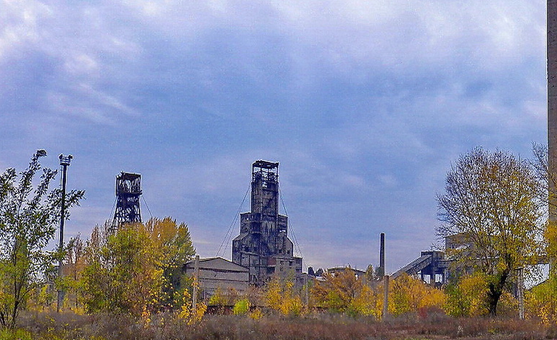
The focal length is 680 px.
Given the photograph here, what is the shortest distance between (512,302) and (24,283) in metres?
29.9

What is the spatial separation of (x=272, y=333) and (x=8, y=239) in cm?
1210

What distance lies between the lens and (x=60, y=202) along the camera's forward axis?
70.0 ft

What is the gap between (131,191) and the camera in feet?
261

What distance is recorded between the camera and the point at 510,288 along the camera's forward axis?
4203 cm

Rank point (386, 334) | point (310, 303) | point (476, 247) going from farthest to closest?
point (310, 303)
point (476, 247)
point (386, 334)

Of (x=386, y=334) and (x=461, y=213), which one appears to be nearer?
(x=386, y=334)

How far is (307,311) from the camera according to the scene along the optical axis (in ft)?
166

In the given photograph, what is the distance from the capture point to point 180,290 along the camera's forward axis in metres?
55.9

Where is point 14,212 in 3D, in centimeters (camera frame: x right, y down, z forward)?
(-761, 120, 2044)

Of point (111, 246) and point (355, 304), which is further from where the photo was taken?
point (355, 304)

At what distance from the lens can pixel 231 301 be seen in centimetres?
6437

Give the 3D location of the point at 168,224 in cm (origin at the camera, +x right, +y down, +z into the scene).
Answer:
(-934, 462, 5941)

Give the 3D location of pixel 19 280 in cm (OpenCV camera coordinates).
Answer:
(-736, 314, 2022)

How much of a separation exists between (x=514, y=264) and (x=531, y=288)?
174cm

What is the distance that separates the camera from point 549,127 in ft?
232

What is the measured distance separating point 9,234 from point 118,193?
6036 centimetres

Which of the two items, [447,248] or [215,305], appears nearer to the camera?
[447,248]

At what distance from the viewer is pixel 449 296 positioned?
3886cm

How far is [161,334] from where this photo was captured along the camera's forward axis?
75.5 ft

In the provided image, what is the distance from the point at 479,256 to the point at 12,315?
24.8 m

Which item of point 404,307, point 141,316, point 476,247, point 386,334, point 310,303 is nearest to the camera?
point 141,316

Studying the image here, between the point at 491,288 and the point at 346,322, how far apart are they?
27.6 feet
